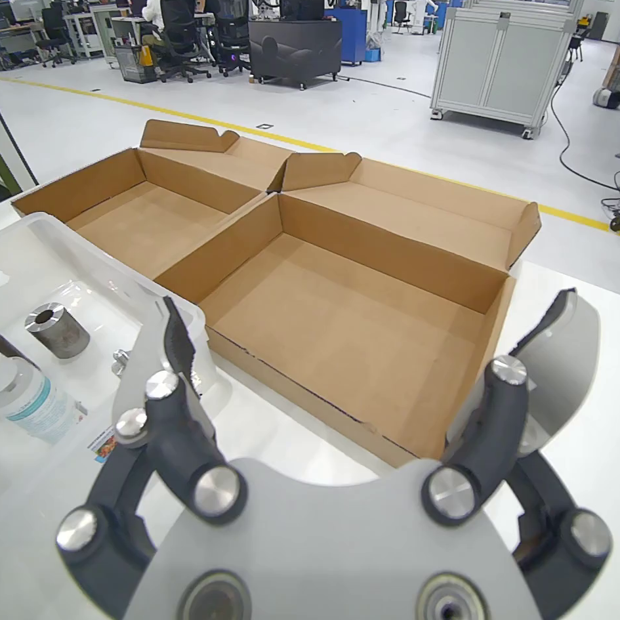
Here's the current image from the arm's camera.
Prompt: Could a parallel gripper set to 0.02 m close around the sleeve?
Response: No

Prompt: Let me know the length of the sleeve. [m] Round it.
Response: 0.06 m

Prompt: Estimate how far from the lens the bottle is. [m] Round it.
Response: 0.22 m

